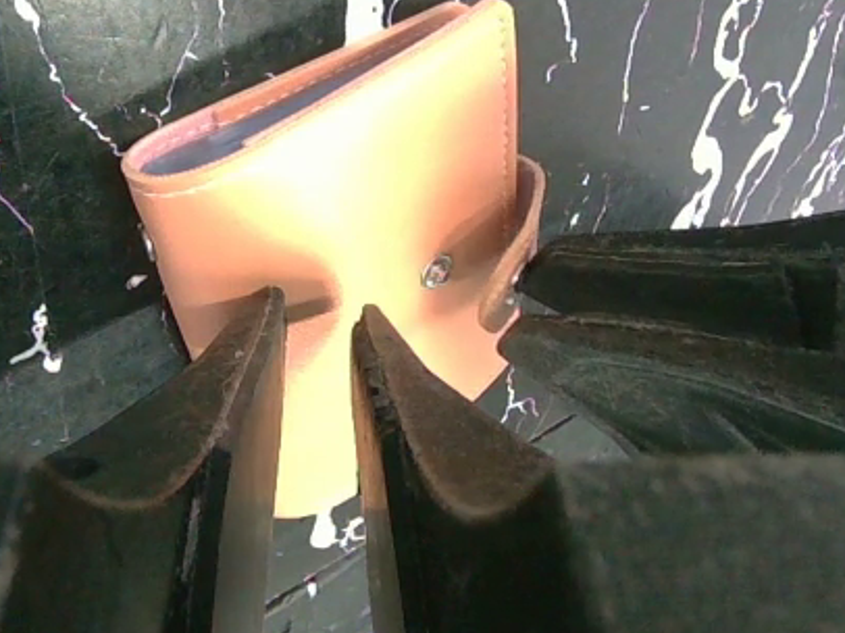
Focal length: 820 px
[request] how much further does the gripper need to advance to be level with the reddish-brown leather-look folding card holder at (361, 180)
Report lengths in metres.
[reply] The approach-axis offset between the TCP and the reddish-brown leather-look folding card holder at (361, 180) is 0.012 m.
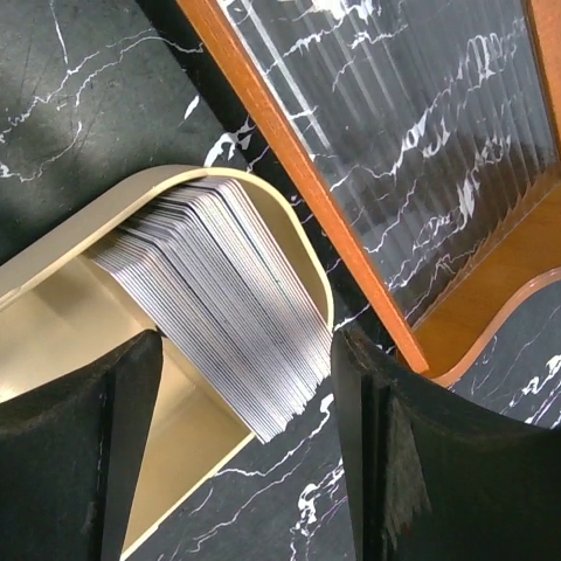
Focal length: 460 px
[request] how much further does the gripper need to advance to be level with the cream oval tray at (40, 318)
Report lengths in metres.
[reply] The approach-axis offset between the TCP and the cream oval tray at (40, 318) is 0.016 m.
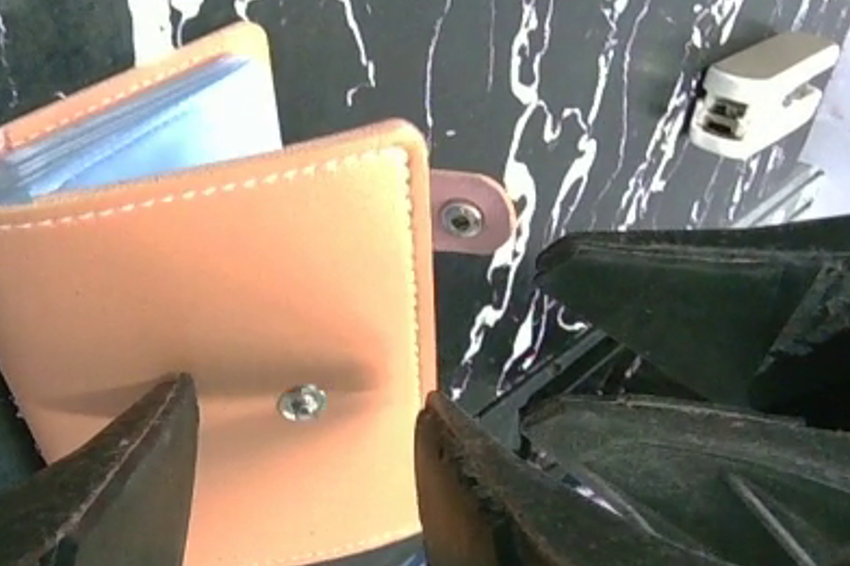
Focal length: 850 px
[request] how much further does the gripper need to advance to be level with the card holder at (267, 272)
Report lengths in metres.
[reply] The approach-axis offset between the TCP and the card holder at (267, 272) is 0.006 m.
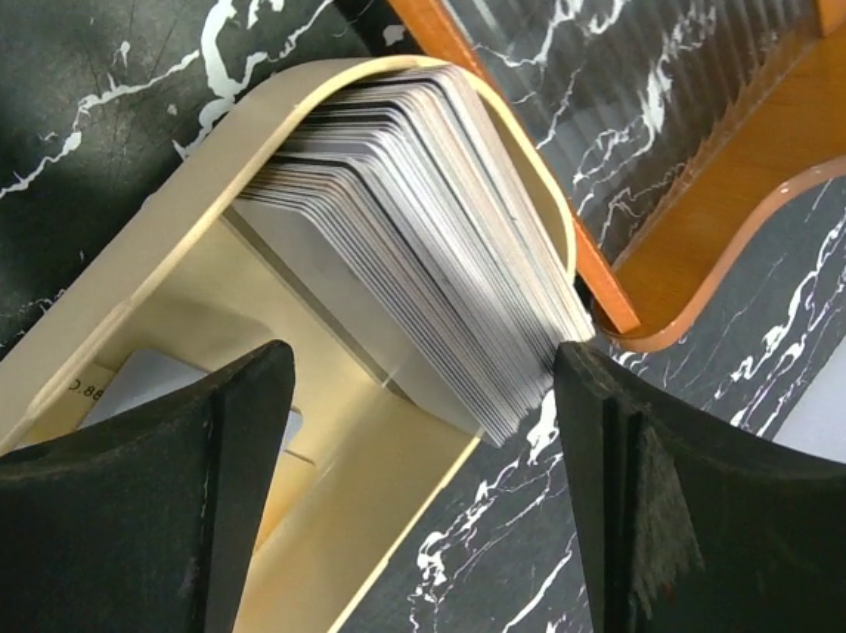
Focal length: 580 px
[request] how much further does the gripper need to advance to be level with the cream oval tray at (179, 285)
Report lengths in metres.
[reply] The approach-axis offset between the TCP and the cream oval tray at (179, 285) is 0.011 m.
